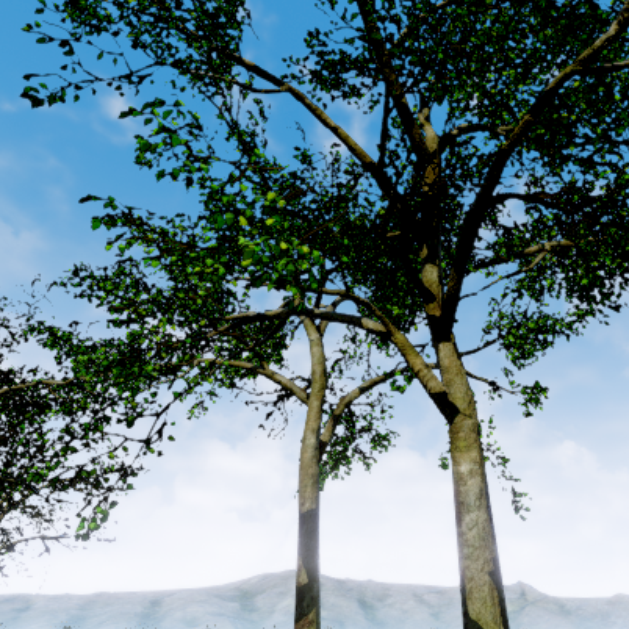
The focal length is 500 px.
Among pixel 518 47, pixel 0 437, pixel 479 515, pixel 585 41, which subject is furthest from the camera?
pixel 0 437

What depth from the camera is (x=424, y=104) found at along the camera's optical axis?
14.8m

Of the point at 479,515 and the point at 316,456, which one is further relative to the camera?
the point at 316,456

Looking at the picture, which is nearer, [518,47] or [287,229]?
[287,229]

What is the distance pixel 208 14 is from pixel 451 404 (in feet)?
35.2

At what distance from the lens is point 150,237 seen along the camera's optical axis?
889 centimetres

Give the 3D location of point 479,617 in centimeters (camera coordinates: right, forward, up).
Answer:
(260, 786, -463)

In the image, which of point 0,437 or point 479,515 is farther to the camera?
point 0,437

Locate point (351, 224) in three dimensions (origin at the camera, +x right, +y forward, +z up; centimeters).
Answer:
(203, 2546, 473)

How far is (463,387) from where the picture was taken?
10.2 metres

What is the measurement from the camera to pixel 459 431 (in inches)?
382

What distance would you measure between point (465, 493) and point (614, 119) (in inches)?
396

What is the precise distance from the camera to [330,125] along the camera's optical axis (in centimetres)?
1369

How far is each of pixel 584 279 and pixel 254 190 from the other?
9030 mm

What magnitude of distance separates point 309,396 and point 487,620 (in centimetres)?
1835

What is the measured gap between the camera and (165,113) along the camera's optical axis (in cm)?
613

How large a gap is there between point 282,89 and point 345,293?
644 cm

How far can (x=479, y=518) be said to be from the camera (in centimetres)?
872

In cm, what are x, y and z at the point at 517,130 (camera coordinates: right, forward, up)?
(417, 951, 379)

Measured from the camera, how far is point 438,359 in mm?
10958

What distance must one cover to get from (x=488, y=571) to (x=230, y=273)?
6.50m

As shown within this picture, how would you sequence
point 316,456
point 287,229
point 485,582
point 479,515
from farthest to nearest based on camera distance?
1. point 316,456
2. point 479,515
3. point 485,582
4. point 287,229

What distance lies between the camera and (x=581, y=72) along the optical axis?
861 centimetres
